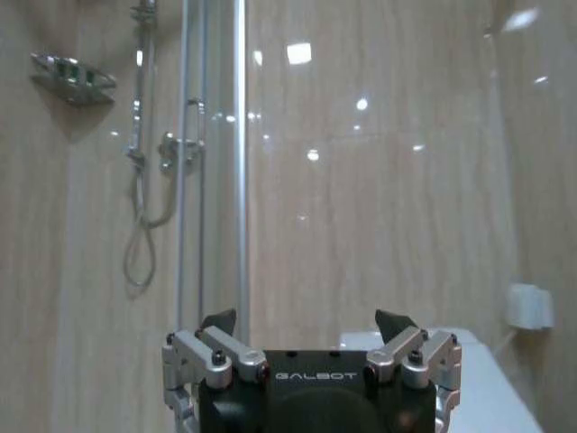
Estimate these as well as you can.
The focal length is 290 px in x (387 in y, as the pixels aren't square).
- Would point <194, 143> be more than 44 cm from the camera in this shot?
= Yes
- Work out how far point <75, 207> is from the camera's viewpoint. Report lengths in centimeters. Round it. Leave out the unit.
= 137
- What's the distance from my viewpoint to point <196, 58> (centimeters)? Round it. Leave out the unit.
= 95
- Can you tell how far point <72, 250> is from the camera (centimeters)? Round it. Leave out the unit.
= 134
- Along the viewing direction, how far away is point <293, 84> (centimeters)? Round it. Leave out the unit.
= 134
